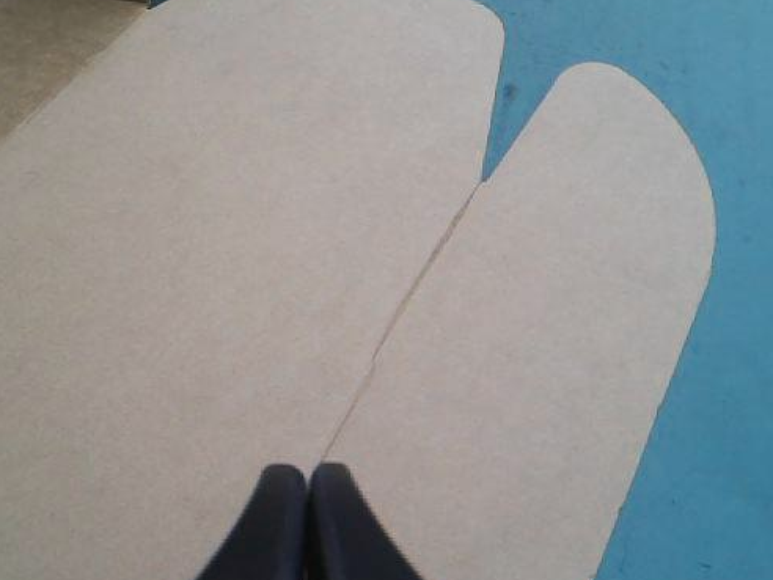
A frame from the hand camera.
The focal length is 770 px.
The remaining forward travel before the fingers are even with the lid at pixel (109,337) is 0.175 metres.
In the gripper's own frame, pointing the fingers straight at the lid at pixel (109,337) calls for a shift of 0.073 metres left and 0.041 metres down.
